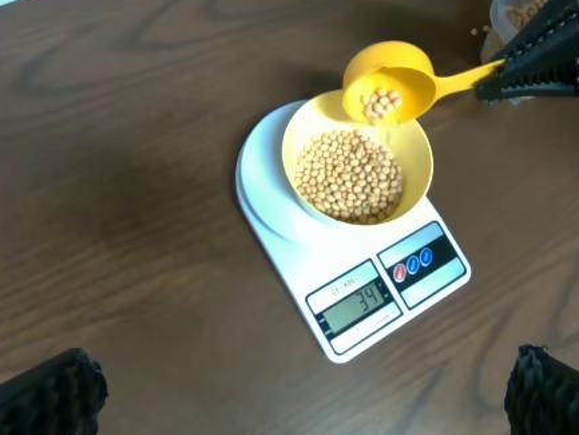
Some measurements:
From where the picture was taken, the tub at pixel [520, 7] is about forty-four centimetres away.
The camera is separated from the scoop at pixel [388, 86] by thirty centimetres.
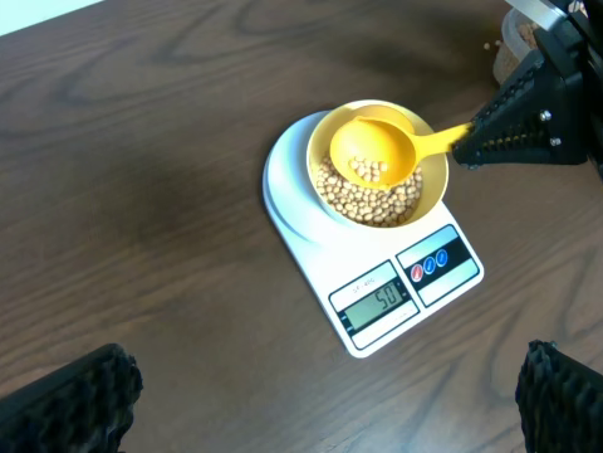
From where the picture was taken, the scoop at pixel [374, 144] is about thirty-one centimetres away.
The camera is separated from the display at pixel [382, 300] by thirty-six centimetres.
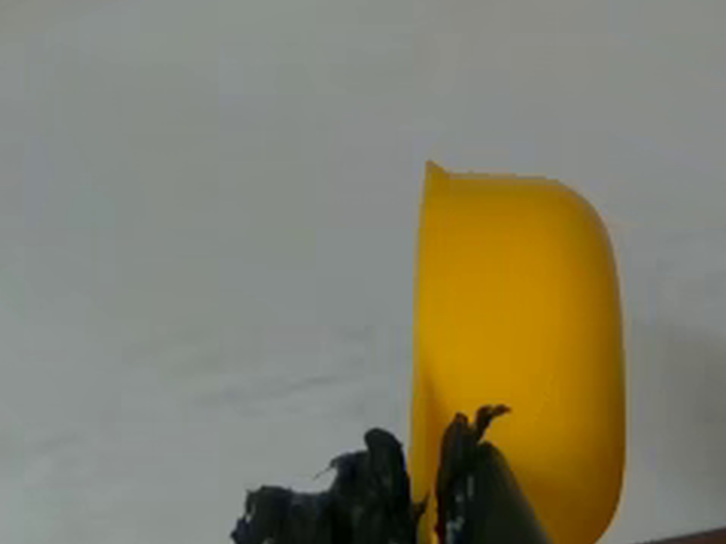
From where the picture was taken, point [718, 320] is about forty-two centimetres away.
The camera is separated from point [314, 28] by thirty-eight centimetres.
